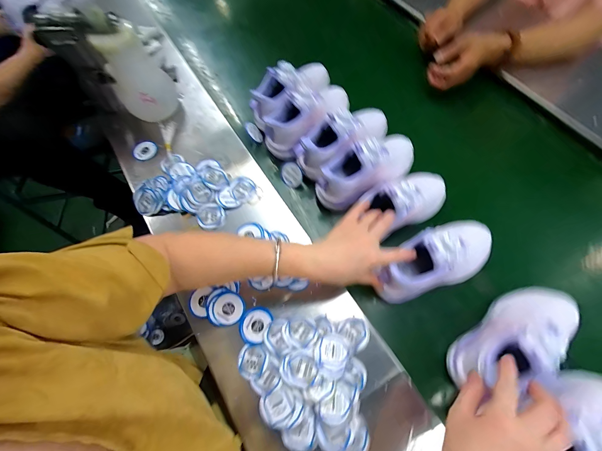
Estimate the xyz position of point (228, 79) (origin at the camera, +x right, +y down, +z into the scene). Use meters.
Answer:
(-0.181, -0.363, 0.655)

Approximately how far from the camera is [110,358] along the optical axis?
0.243 m

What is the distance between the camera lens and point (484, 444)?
24.8cm

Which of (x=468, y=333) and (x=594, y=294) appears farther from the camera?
(x=594, y=294)

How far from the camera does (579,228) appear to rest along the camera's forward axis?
1.755 ft

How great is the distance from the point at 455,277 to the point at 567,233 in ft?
1.069

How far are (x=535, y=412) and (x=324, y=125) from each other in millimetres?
469

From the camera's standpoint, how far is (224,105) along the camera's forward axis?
62.2 centimetres

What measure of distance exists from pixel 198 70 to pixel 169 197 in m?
0.386

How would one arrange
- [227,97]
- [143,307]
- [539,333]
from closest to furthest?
[143,307]
[539,333]
[227,97]

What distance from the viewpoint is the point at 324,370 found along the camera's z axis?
0.370 metres

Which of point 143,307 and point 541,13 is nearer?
point 143,307

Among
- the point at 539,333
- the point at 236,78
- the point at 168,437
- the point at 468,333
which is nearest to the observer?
the point at 168,437

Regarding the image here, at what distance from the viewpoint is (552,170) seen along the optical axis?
56.3 centimetres

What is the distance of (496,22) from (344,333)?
84.9 centimetres

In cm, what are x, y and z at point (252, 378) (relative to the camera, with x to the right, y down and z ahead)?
(-6.9, 21.7, 37.4)

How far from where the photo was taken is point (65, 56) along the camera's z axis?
1.523 feet

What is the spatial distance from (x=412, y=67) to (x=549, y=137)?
0.342 m

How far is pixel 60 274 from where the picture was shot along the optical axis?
215 millimetres

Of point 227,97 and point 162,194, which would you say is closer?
point 162,194

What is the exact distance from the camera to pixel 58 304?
207 mm

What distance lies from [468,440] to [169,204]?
1.701ft

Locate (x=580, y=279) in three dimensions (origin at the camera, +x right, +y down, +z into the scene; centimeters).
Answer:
(54.6, 10.5, 51.5)
